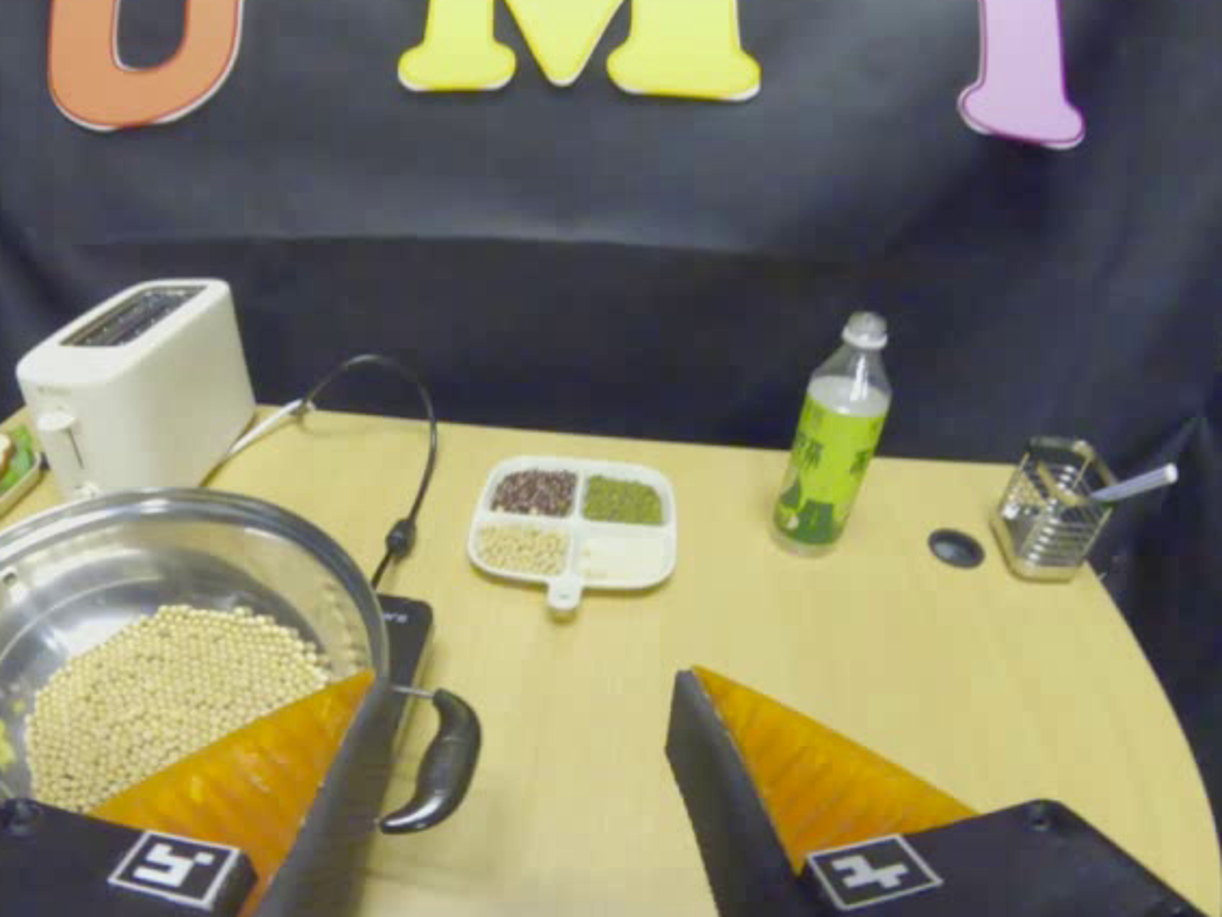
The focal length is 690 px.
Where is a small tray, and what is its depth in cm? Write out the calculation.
Pixel: (613, 554)
Edge pixels: (468, 534), (675, 534)
Size in the image = 675 − 468 = 207 px
Real size ≈ 16.1 cm
Distance from the camera = focal length × real size ÷ size in the image = 690 × 16.1 ÷ 207 = 53.7 cm
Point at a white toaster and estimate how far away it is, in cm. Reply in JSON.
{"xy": [133, 381], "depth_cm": 45.5}
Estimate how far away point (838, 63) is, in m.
0.560
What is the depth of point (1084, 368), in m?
0.681
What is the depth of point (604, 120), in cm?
61.1
